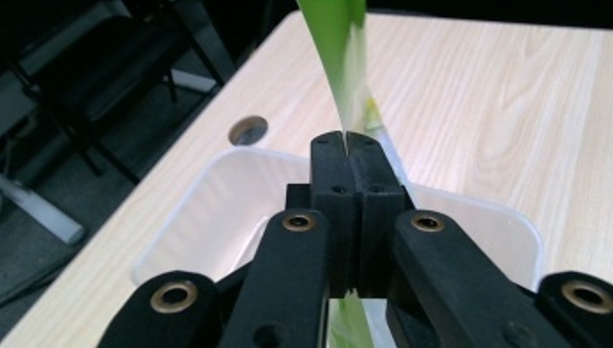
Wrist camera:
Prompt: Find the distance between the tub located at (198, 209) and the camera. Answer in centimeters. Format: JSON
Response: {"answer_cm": 30.3}

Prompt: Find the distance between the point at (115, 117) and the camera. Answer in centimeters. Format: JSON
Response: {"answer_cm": 103.2}

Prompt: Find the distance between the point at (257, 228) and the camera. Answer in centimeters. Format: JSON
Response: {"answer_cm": 36.0}

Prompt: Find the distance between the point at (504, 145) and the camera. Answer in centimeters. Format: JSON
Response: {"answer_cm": 35.2}

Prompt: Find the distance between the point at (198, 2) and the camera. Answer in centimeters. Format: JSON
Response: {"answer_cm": 203.8}

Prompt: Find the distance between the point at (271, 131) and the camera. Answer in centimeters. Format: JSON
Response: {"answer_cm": 44.3}

